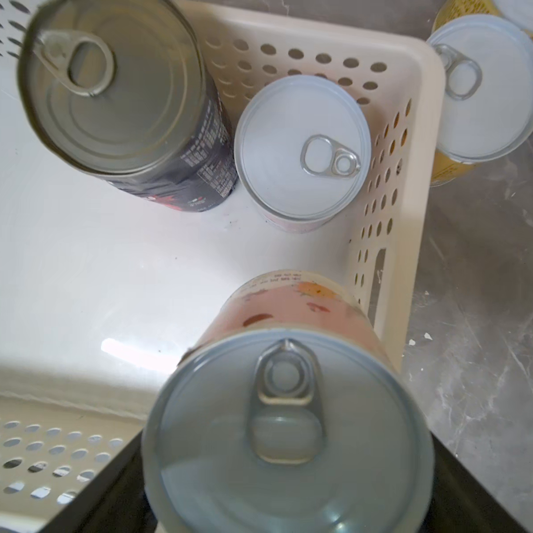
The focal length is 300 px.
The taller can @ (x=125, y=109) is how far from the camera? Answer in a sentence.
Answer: The range from the camera to the taller can @ (x=125, y=109) is 4.8 inches.
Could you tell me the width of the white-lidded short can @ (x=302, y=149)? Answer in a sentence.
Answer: From the image, the width of the white-lidded short can @ (x=302, y=149) is estimated at 2.9 inches.
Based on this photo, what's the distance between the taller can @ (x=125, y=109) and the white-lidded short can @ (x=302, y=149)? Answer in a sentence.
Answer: The estimated distance from the white-lidded short can @ (x=302, y=149) to the taller can @ (x=125, y=109) is 3.5 inches.
